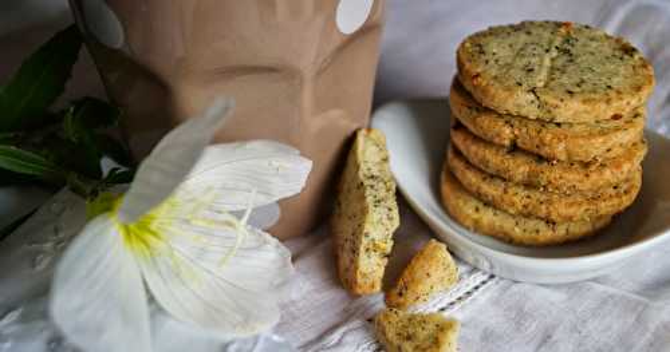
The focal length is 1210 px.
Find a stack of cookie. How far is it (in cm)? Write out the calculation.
Pixel: (544, 131)
Edges: (504, 238), (584, 27)
Span in pixels = √((584 − 504)² + (238 − 27)²) = 226 px
True span ≈ 6.3 cm
Distance = focal length × true span ÷ span in pixels = 1210 × 6.3 ÷ 226 = 33.7 cm
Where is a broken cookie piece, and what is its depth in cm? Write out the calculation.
Pixel: (365, 214)
Edges: (359, 293), (370, 129)
Span in pixels = √((370 − 359)² + (293 − 129)²) = 164 px
True span ≈ 4.6 cm
Distance = focal length × true span ÷ span in pixels = 1210 × 4.6 ÷ 164 = 33.9 cm
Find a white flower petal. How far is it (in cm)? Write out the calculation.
Pixel: (217, 276)
Edges: (140, 258), (278, 293)
Span in pixels = √((278 − 140)² + (293 − 258)²) = 142 px
True span ≈ 3.5 cm
Distance = focal length × true span ÷ span in pixels = 1210 × 3.5 ÷ 142 = 29.8 cm
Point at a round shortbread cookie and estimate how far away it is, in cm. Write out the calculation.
Pixel: (554, 71)
Edges: (457, 62), (653, 82)
Span in pixels = √((653 − 457)² + (82 − 62)²) = 197 px
True span ≈ 5.5 cm
Distance = focal length × true span ÷ span in pixels = 1210 × 5.5 ÷ 197 = 33.8 cm
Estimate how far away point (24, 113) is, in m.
0.33
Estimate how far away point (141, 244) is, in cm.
29.2
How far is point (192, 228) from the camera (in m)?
0.30
